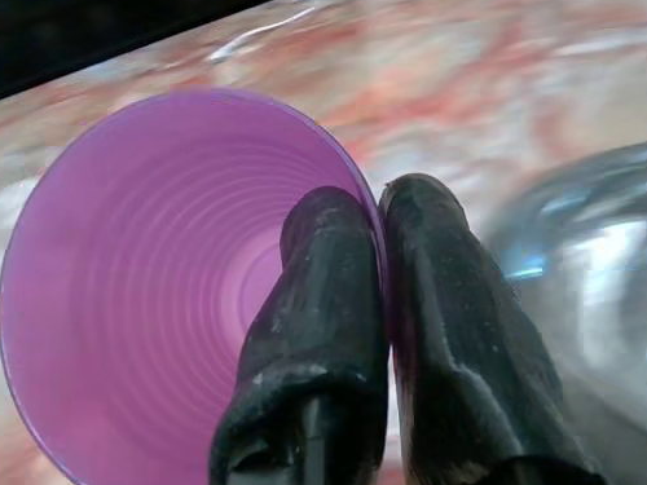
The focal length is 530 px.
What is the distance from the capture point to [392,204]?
87mm

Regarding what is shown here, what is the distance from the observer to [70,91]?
2.277 ft

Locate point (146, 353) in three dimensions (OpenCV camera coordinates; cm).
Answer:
(-4.2, 2.6, 12.6)

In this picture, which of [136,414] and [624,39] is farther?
[624,39]

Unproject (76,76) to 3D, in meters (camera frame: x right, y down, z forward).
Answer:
(-0.343, -0.231, 0.745)

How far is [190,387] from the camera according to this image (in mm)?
129

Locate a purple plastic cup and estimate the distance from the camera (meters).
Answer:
(149, 289), 0.133 meters

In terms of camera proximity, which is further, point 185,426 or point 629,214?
point 629,214

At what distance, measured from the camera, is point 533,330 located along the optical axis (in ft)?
0.214

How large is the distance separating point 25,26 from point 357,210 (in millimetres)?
1149

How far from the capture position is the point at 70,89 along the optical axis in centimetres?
70.0

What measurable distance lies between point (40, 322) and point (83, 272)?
0.57 inches

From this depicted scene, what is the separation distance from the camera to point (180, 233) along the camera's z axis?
0.137 meters

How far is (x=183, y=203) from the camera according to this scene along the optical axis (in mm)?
133

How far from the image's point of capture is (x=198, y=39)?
2.389 ft

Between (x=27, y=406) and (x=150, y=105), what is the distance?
0.062 meters

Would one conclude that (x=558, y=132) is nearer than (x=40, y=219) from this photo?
No

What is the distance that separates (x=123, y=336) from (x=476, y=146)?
0.876ft
